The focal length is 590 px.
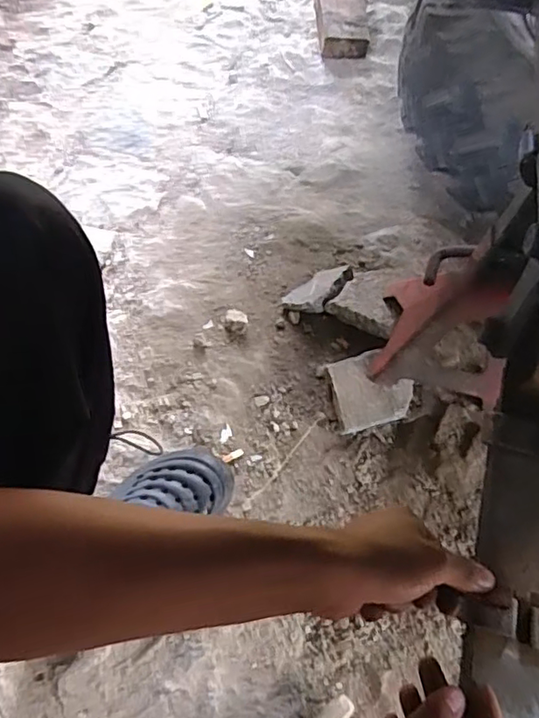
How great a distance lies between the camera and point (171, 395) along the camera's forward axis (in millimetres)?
814

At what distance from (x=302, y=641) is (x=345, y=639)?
1.85 inches

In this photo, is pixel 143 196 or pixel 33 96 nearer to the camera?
pixel 143 196

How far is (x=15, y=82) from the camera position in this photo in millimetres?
1106

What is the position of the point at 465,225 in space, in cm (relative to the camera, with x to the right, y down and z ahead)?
(32.3, -22.1, 95.6)

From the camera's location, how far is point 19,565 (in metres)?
0.301

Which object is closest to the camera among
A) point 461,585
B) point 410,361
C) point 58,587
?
point 58,587

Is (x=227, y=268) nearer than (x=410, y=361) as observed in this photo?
No

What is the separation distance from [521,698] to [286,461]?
395mm

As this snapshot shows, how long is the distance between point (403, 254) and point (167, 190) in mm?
416

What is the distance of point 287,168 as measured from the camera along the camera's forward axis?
104.6 cm

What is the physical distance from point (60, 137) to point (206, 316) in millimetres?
479

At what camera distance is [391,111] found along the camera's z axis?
1.143 m

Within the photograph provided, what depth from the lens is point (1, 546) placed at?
0.298 m

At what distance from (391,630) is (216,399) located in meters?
0.352

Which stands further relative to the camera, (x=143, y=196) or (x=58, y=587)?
(x=143, y=196)

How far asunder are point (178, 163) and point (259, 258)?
250 mm

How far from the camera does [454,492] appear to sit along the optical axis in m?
0.718

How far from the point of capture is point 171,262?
92.9 cm

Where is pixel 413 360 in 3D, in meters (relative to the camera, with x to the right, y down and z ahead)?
(0.185, 0.001, 0.753)

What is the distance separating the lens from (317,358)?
2.780 feet

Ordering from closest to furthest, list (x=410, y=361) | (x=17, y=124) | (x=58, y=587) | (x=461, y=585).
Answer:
1. (x=58, y=587)
2. (x=461, y=585)
3. (x=410, y=361)
4. (x=17, y=124)

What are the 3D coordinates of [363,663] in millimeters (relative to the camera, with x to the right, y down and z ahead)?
(101, 326, 646)
